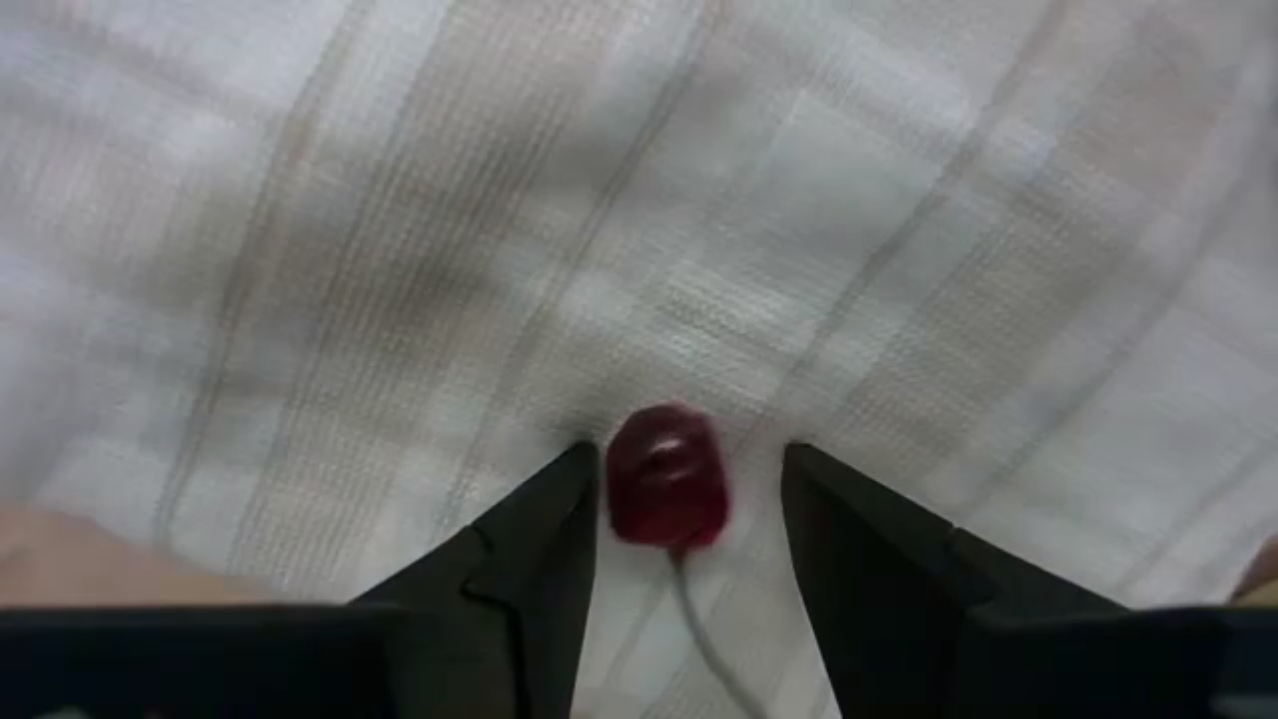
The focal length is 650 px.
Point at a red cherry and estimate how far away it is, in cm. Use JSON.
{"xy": [667, 480], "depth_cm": 9.5}
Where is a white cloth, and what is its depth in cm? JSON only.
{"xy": [410, 230], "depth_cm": 8.7}
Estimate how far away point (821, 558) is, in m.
0.088
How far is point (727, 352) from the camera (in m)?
0.098
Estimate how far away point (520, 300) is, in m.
0.093
